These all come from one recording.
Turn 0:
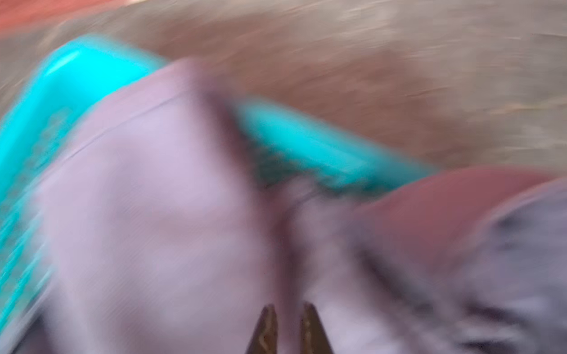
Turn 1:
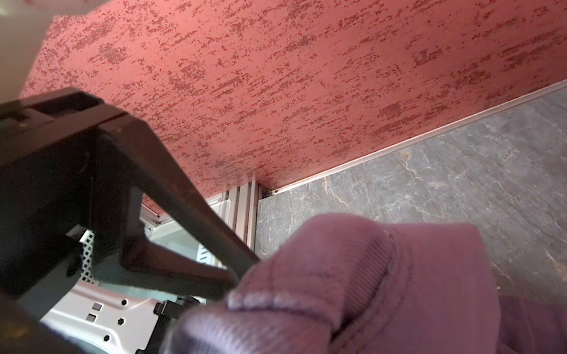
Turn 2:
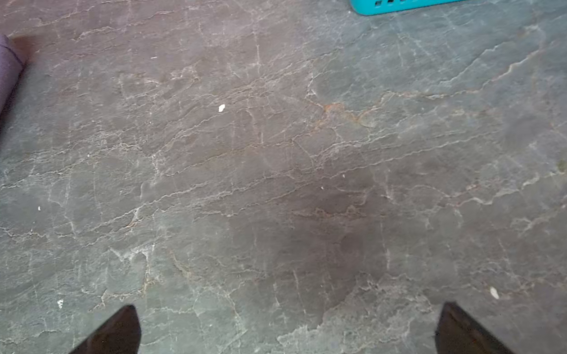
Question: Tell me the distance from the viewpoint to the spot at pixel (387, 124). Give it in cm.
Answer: 23.9cm.

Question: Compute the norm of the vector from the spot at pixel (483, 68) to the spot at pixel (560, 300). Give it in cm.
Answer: 16.2cm.

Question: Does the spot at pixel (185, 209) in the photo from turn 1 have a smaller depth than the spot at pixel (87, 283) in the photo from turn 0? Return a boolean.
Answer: True

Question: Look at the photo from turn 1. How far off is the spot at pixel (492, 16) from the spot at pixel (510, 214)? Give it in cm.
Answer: 26.4cm.

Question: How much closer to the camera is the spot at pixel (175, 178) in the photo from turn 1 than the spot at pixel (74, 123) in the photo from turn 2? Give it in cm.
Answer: 16.9cm.

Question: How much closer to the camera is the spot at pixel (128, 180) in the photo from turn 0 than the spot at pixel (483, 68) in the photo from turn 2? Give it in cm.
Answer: 8.7cm.

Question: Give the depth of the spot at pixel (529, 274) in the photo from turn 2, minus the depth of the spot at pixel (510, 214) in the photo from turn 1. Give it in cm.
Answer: -19.9cm.

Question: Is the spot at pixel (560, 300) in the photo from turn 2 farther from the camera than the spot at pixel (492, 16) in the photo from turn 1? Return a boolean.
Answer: False

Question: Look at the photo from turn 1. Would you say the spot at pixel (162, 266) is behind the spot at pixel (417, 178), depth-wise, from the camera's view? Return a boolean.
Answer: False

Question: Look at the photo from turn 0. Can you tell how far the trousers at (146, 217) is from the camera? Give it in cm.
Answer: 15.3cm.

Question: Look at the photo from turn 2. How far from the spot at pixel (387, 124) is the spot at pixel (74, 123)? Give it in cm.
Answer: 28.4cm.

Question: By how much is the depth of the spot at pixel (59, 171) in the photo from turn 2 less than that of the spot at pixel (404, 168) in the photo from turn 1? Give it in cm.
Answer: 23.8cm.

